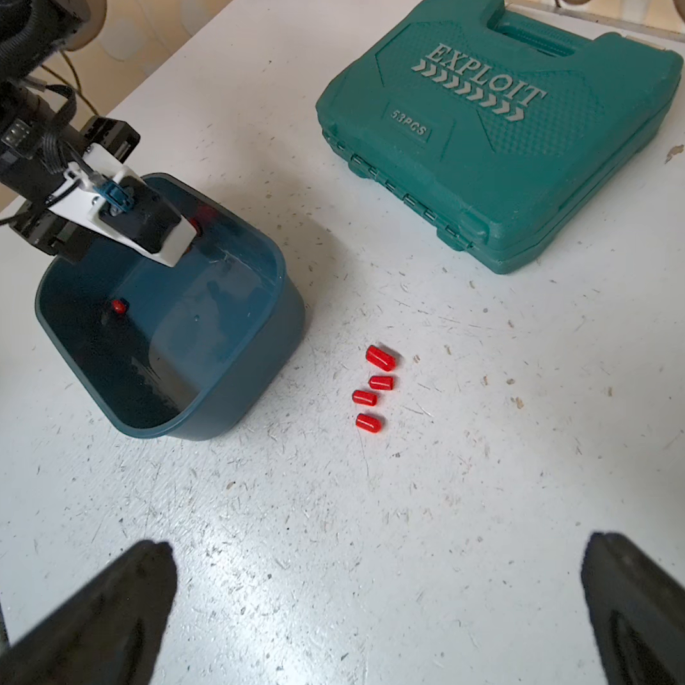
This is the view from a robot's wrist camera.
pre-approach gripper alignment for the green case lettered EXPLOIT (mm; positive means right and up): 91, 67
lateral correction for the dark teal storage box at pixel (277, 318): left
the dark teal storage box axial distance ahead of gripper (mm): 218
the green case lettered EXPLOIT camera range (mm): 320
